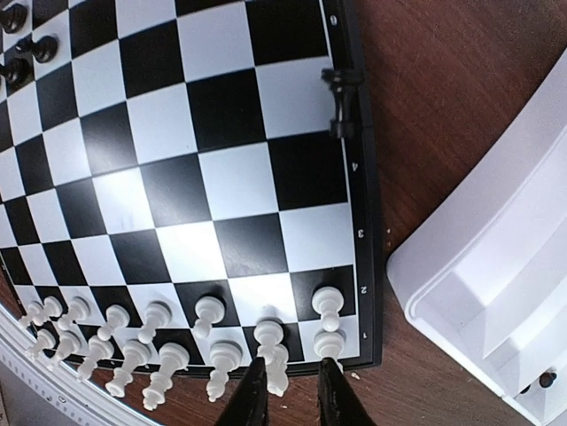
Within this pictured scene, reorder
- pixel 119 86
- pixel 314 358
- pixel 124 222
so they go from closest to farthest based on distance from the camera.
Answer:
pixel 119 86, pixel 124 222, pixel 314 358

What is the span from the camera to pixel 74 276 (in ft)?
0.505

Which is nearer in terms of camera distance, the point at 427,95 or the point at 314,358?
the point at 427,95

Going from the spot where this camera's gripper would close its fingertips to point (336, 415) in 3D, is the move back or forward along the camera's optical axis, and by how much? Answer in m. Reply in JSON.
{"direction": "back", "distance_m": 0.030}

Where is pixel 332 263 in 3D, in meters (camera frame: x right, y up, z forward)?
(0.022, -0.025, 0.143)

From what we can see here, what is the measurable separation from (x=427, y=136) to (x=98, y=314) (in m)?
0.222

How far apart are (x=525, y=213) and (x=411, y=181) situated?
0.278 ft

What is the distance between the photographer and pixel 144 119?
124mm

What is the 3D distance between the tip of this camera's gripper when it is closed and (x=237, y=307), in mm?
67

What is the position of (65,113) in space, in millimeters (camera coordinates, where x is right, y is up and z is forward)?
(-118, 51, 123)

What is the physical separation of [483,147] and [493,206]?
0.046 metres

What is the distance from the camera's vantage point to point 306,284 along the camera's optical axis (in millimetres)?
147

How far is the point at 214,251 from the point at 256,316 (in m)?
0.043

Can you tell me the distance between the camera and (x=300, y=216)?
0.447ft

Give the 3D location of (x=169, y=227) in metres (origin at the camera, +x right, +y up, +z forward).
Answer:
(-0.058, -0.008, 0.140)

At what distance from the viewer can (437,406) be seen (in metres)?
0.204

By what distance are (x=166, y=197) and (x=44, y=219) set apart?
93 millimetres

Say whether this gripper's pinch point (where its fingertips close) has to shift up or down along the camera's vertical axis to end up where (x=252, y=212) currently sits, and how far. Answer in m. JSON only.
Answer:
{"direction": "up", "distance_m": 0.054}

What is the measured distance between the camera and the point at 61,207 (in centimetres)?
14.0

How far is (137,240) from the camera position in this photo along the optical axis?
143mm

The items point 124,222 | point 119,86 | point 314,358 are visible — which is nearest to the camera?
point 119,86

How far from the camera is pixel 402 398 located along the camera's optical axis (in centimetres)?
19.9

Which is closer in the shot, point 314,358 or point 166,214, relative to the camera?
point 166,214

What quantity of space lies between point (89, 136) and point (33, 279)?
0.408 feet

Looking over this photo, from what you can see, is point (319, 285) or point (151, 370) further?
point (151, 370)

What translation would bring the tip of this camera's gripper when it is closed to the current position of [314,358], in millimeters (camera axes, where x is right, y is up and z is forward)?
(14, -33, 71)

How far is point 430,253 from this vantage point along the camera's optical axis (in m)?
0.128
